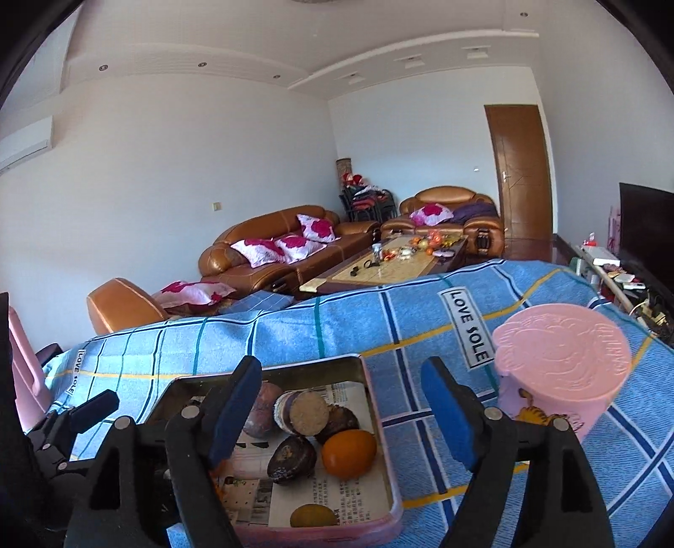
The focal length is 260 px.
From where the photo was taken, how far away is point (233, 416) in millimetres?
80

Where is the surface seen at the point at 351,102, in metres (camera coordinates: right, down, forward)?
(0.196, -3.278, 3.664)

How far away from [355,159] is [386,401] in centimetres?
450.7

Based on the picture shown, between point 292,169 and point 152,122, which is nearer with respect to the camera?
point 152,122

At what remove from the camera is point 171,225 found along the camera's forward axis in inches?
81.07

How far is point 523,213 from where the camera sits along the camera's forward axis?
3.079 m

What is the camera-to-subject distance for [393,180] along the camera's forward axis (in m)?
3.893

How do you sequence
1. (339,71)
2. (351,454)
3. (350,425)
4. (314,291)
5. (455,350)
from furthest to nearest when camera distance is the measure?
1. (339,71)
2. (314,291)
3. (455,350)
4. (350,425)
5. (351,454)

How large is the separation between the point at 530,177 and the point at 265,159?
379.7cm

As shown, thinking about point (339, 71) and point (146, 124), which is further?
point (339, 71)

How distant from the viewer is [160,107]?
165.9cm

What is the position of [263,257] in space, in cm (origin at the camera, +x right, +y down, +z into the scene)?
(-66.1, -28.4, 216.5)

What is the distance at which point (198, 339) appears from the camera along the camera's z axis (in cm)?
29.0

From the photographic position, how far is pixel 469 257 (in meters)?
2.578

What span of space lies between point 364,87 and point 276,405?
483.7 cm

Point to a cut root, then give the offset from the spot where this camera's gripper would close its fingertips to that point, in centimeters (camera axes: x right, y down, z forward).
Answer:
(306, 413), offset (-2.4, 5.0, 3.8)

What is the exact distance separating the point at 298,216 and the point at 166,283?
5.687 feet

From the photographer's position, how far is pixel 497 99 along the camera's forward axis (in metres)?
2.537

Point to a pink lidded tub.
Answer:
[560, 371]
